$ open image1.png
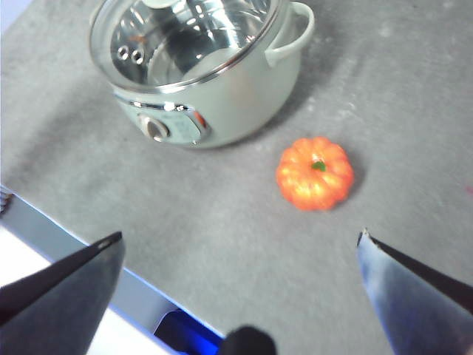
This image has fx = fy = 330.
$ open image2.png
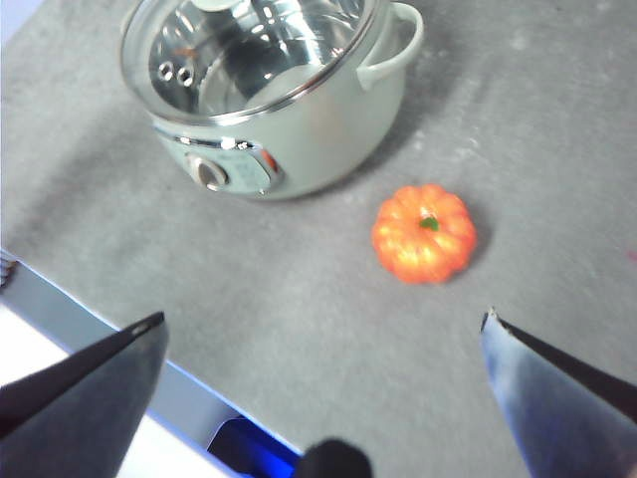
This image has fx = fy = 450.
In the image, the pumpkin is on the right.
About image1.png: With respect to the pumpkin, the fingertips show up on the left side of the frame.
